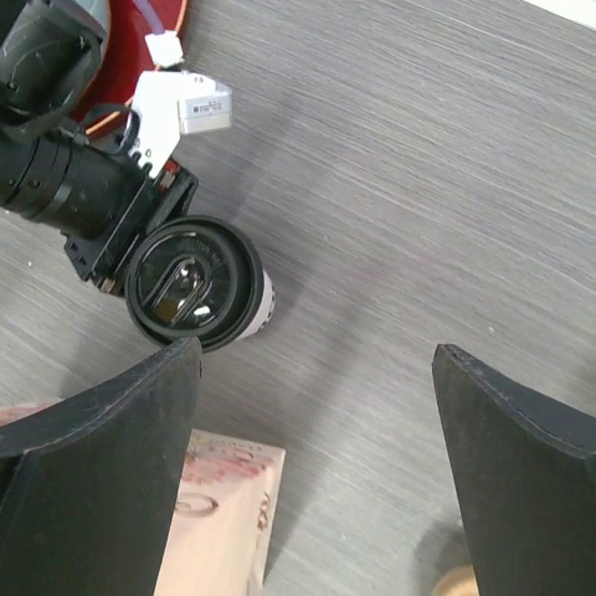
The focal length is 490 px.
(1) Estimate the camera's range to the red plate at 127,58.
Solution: 44.4 centimetres
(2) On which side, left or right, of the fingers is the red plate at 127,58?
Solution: left
